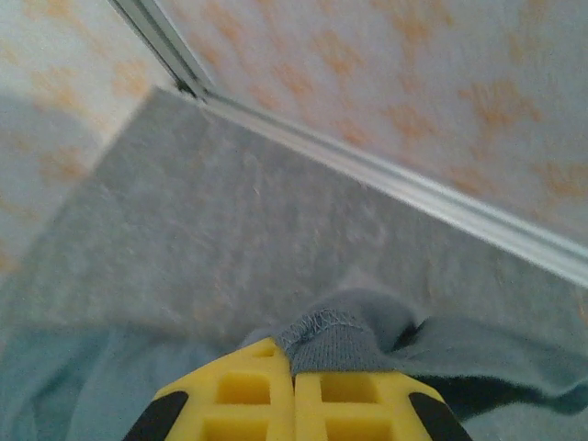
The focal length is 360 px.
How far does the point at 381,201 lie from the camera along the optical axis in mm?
359

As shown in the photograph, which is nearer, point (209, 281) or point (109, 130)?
point (209, 281)

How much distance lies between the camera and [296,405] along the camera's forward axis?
0.198ft

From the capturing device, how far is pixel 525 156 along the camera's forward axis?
28.8 centimetres

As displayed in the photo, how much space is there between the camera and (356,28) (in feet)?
0.896

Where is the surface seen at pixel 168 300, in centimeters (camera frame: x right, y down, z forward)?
(-13.8, 8.9, 38.1)

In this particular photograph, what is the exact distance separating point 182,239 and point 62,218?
189 millimetres

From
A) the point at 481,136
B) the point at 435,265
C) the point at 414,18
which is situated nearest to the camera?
the point at 414,18

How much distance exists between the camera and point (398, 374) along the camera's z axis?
7.0cm

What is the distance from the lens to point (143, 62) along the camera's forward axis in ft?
1.573

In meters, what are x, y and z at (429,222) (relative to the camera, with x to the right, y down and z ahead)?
(0.125, 0.005, 0.339)

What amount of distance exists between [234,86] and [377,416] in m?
0.496

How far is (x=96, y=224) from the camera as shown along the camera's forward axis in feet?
1.460

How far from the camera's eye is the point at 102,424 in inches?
13.34

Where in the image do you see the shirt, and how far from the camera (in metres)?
[322, 336], 0.083 metres

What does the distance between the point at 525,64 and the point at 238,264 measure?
0.293 meters

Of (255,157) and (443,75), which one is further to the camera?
(255,157)

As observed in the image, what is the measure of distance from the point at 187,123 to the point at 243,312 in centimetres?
25.8
